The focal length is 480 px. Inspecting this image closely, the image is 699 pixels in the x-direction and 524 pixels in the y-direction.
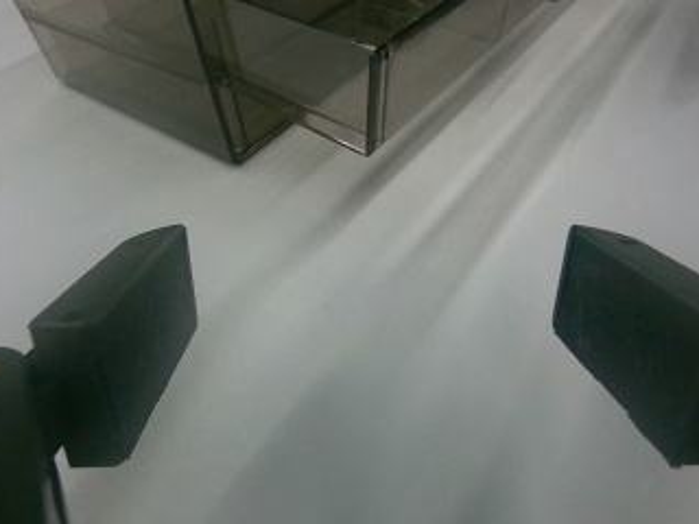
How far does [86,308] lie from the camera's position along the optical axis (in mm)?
70

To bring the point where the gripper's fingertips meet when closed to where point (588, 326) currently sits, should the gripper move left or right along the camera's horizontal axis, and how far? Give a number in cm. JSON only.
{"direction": "right", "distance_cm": 3.5}

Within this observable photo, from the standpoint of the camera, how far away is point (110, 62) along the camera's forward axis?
0.632 ft

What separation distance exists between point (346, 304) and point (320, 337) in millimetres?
14

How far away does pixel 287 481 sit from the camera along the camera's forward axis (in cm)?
11.1

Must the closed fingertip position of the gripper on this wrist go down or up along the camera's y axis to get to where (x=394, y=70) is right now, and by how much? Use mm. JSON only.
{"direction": "up", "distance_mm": 51}

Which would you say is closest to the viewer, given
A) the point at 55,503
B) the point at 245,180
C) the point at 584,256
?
the point at 55,503

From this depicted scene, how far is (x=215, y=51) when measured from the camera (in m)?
0.15

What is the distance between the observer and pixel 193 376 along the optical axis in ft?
0.43

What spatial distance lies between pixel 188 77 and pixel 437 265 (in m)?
0.11

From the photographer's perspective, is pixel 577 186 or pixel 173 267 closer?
pixel 173 267

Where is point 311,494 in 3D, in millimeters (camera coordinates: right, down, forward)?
(-9, 54, 109)

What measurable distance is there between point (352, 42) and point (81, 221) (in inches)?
4.79

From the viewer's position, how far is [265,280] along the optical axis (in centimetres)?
15.2

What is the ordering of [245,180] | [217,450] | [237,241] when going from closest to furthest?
[217,450], [237,241], [245,180]

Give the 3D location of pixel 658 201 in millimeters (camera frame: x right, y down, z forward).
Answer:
(107, -21, 165)

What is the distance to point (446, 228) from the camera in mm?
162

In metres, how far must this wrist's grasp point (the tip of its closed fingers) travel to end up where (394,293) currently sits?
0.04

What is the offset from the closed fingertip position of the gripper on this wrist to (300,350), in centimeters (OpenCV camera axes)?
(-2.2, 2.3, 2.3)

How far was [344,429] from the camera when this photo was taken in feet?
0.39

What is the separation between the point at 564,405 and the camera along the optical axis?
0.12m

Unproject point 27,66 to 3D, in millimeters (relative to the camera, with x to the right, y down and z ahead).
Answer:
(-179, -109, 260)

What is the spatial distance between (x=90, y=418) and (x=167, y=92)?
14.4cm

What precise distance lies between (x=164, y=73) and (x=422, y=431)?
0.15 m

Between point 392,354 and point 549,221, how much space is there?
75mm

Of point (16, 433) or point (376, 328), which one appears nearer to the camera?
point (16, 433)

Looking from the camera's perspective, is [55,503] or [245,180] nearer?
[55,503]
